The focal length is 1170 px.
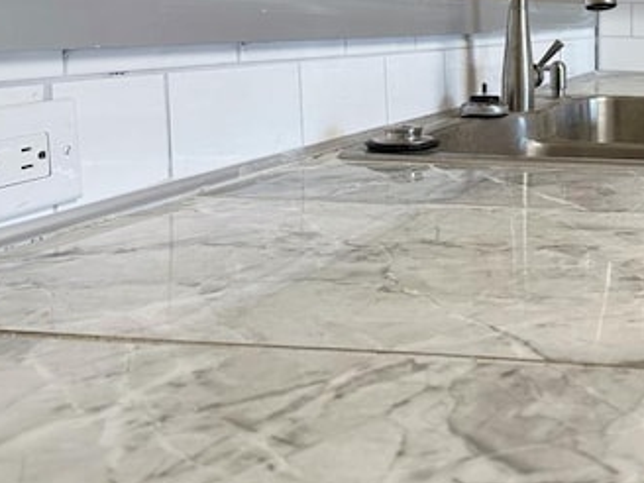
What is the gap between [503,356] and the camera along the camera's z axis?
1.38 ft

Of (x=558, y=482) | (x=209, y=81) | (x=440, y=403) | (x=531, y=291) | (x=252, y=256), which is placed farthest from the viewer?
(x=209, y=81)

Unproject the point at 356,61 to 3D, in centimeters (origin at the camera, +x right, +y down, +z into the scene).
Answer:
(4, -18, 120)

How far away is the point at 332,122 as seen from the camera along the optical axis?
1.15 meters

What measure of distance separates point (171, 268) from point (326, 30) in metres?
0.50

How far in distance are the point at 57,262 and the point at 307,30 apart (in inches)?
17.7

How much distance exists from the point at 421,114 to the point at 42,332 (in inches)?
39.1

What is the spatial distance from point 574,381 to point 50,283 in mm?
275

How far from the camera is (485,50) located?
1.71 meters

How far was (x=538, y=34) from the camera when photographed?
2047 millimetres

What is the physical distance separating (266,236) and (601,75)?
6.41 feet

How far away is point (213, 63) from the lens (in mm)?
887

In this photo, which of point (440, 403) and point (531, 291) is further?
point (531, 291)

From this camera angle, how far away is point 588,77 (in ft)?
7.95

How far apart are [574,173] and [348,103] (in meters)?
0.29

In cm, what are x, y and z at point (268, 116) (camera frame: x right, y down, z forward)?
(-5, -11, 100)

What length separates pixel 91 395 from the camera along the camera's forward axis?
385 millimetres

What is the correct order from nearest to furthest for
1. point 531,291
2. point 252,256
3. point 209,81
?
point 531,291 < point 252,256 < point 209,81

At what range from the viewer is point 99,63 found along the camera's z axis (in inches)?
28.8

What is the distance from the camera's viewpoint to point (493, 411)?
0.36m

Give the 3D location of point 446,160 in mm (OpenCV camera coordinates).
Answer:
(113, -74, 1054)

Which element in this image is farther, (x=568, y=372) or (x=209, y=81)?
(x=209, y=81)

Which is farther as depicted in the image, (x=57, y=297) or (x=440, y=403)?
(x=57, y=297)
